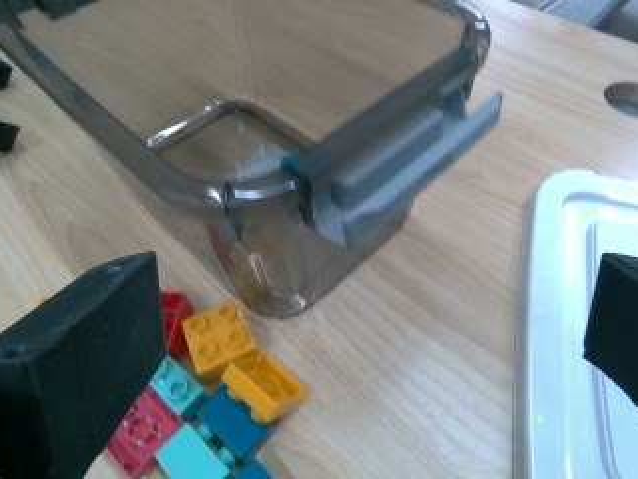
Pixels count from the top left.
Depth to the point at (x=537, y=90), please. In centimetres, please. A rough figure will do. It's about 36 cm away.
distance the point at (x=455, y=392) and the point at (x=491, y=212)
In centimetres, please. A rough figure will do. Roughly 13 cm.
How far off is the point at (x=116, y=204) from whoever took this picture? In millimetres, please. It's roughly 308 mm from the lens.
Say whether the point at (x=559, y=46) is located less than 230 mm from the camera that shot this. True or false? false
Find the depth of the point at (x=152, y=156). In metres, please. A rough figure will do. 0.15 m from the camera.
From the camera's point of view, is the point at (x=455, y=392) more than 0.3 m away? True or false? false
